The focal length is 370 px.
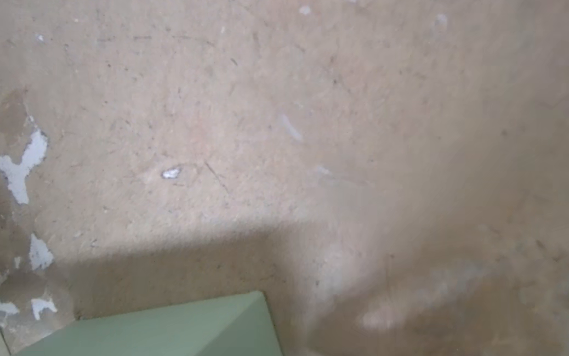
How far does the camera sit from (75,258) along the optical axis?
0.490 feet

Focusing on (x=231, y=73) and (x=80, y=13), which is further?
(x=80, y=13)

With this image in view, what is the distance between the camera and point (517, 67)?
0.076 m

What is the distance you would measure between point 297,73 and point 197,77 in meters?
0.032

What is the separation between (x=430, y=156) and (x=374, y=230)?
23mm

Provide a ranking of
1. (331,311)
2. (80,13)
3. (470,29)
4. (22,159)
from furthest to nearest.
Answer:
1. (22,159)
2. (80,13)
3. (331,311)
4. (470,29)

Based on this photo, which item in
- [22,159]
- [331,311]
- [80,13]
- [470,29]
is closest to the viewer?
[470,29]

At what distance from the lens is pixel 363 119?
9.3 cm

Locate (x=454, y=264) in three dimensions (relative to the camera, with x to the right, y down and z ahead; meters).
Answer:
(0.043, 0.020, 0.087)

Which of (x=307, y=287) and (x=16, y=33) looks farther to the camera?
(x=16, y=33)

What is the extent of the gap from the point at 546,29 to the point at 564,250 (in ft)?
0.147

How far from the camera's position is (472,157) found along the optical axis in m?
0.082

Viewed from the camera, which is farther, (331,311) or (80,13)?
(80,13)

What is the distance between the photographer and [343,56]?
0.092 m

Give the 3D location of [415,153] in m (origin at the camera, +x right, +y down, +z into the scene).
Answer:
(0.032, -0.005, 0.088)

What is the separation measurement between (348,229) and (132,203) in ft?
0.251

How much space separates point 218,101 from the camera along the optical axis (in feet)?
0.362

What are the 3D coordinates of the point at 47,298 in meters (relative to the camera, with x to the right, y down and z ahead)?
(-0.097, 0.047, 0.161)

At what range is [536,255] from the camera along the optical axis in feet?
0.259

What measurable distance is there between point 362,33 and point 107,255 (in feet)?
0.376

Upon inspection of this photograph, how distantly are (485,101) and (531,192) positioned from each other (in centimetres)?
2.2

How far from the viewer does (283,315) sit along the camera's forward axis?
0.367 ft

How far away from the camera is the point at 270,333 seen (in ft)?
0.364
